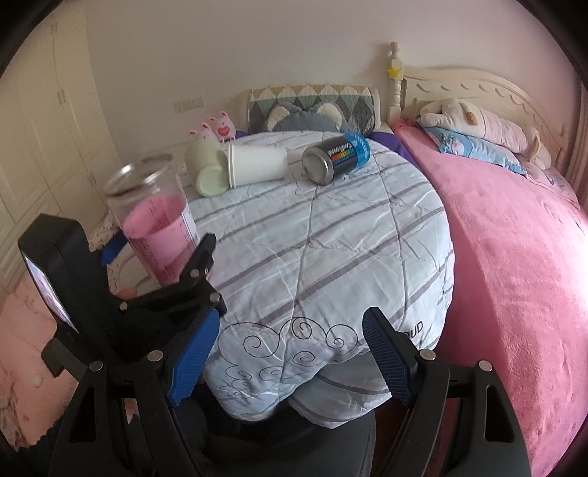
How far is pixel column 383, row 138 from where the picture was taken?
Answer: 88 centimetres from the camera.
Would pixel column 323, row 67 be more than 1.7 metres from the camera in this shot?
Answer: no
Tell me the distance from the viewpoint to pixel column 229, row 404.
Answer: Estimated at 24 centimetres.
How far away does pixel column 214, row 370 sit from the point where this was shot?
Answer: It's about 20 centimetres away.
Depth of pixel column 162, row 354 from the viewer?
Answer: Maybe 7 centimetres.
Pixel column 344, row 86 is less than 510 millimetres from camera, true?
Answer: no
